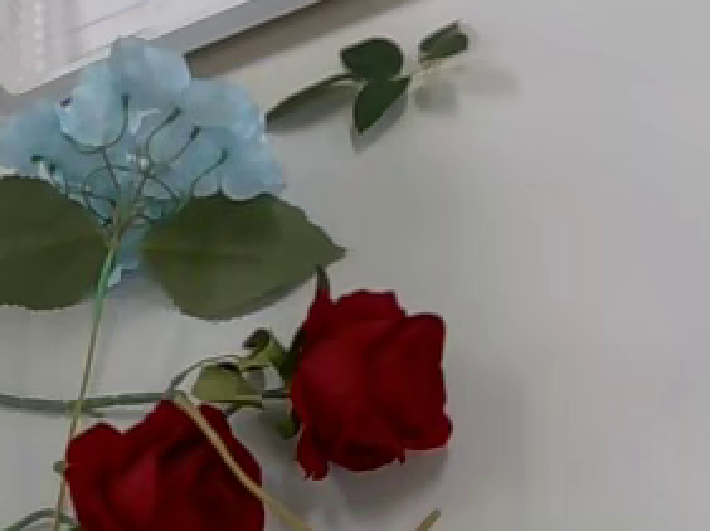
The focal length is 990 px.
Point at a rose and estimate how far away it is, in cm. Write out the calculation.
Position in the image: (366, 376)
Opposite edges: (362, 292), (375, 465)
Size in pixels = √((375 - 362)² + (465 - 292)²) = 173 px
Physical size ≈ 7.9 cm
Distance from the camera = focal length × physical size / size in pixels = 990 × 7.9 / 173 = 45.2 cm
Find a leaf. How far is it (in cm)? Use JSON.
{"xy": [215, 255], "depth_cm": 54.3}
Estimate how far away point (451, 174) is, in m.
0.576
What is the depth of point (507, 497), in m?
0.436
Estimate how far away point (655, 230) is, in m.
0.502
